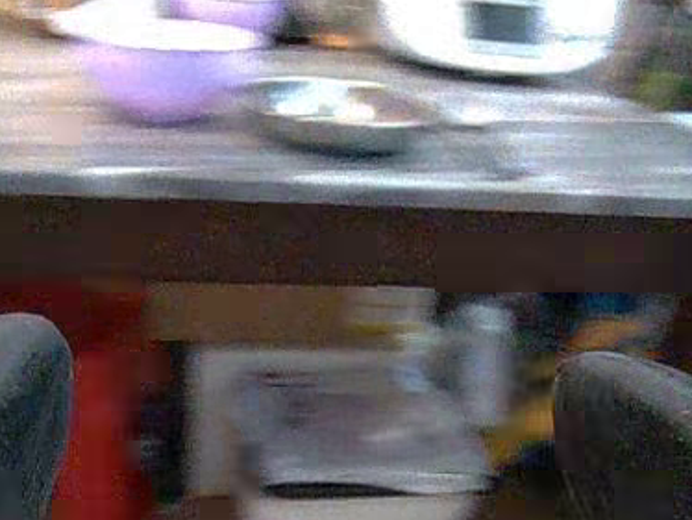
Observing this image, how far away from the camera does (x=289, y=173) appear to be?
53.5cm

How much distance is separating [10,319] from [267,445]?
35.41 inches

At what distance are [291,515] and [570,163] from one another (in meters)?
0.58

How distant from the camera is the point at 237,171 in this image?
0.52 m

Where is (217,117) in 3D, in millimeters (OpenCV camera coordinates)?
(-108, -119, 638)

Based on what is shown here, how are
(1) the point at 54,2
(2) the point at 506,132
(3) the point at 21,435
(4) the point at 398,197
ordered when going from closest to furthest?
1. (3) the point at 21,435
2. (4) the point at 398,197
3. (2) the point at 506,132
4. (1) the point at 54,2

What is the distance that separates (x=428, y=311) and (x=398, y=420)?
250 millimetres

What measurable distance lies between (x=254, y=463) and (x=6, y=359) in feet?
2.96

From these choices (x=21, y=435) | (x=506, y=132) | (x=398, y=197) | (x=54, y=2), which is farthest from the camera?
(x=54, y=2)

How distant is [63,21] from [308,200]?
0.54m

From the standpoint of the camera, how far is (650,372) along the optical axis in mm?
91

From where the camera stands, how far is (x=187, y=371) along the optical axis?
111.1cm

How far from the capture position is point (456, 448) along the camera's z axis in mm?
1010

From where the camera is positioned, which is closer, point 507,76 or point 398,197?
point 398,197

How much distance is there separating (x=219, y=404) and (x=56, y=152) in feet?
2.22

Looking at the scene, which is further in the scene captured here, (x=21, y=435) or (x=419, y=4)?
(x=419, y=4)

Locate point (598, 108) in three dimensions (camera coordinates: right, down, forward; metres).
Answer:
(0.275, -0.165, 0.875)

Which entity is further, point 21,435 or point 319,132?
point 319,132

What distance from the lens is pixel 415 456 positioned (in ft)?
3.23

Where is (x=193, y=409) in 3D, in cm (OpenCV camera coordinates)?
(-23.3, 23.0, 113.2)

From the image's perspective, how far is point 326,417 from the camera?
102.5cm

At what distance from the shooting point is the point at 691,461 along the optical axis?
3.00 inches

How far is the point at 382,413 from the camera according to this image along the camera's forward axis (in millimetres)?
1048
